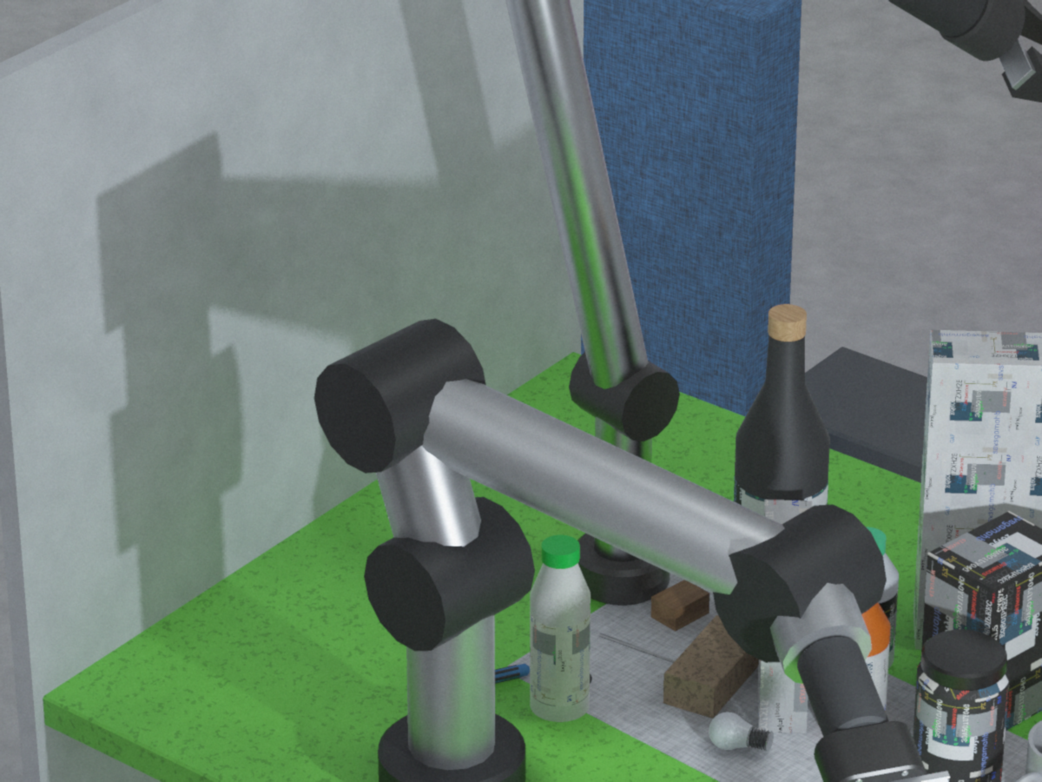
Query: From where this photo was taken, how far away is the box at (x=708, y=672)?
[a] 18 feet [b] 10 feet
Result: b
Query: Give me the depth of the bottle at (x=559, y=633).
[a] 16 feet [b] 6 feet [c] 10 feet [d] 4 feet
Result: c
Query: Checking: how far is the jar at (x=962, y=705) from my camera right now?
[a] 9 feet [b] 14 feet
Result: a
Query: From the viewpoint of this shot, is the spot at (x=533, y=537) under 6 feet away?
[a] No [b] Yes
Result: a
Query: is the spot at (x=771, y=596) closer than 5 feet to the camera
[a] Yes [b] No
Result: b
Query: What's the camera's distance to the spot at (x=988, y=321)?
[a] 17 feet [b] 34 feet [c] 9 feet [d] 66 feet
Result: a
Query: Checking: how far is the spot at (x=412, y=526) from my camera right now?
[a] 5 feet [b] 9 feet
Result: b
